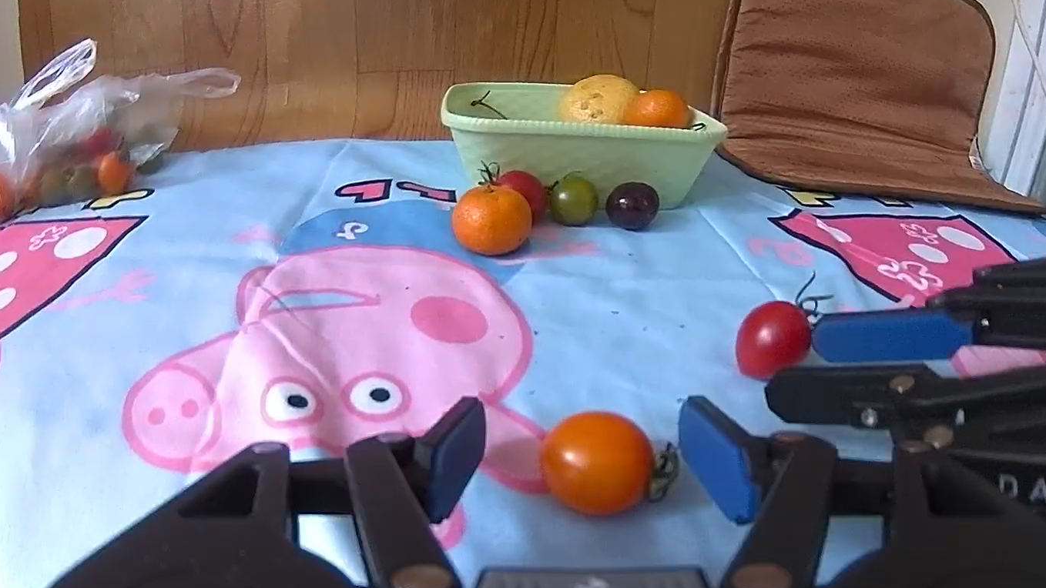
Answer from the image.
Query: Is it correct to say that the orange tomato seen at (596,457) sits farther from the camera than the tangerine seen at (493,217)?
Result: No.
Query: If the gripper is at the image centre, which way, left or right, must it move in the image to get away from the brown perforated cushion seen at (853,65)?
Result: Left.
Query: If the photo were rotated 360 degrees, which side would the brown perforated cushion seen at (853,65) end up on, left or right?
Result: Right.
